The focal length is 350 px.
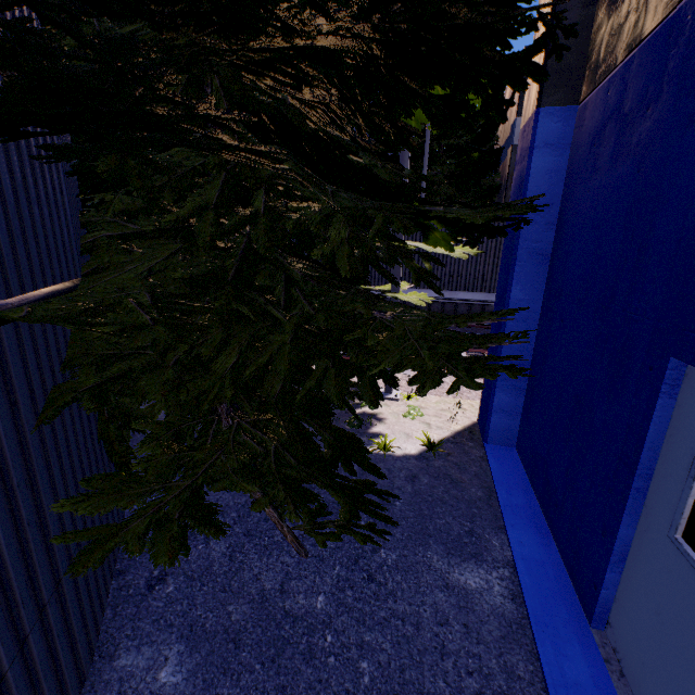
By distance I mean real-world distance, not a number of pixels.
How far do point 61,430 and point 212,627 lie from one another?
2.09 meters

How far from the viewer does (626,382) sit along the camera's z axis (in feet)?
9.43

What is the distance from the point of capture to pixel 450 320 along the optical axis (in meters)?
2.78

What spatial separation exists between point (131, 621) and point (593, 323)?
5146 millimetres

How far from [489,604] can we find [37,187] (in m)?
5.09

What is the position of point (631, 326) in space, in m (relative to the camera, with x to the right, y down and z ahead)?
(2.35, -0.18, 2.88)

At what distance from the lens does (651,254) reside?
8.88ft

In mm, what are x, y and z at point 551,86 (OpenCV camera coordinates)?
(2650, -3400, 4523)

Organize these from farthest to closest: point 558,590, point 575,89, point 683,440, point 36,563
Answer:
point 575,89 → point 558,590 → point 683,440 → point 36,563

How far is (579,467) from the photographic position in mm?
3543

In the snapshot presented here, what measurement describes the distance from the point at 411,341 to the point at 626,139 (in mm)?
2928

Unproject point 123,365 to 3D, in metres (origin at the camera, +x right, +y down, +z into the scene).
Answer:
(-1.75, 0.14, 2.72)

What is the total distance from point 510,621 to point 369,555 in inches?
55.3

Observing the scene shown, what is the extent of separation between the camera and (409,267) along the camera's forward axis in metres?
4.69

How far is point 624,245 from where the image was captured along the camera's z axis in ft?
10.1

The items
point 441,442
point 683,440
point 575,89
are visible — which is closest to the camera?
point 683,440

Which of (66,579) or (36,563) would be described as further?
(66,579)

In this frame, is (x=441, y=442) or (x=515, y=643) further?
(x=441, y=442)

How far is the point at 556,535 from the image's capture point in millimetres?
3928

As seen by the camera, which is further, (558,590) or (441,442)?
(441,442)

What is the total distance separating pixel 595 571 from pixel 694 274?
2.58m

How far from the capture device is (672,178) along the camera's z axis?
254cm

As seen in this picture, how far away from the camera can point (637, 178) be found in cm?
298
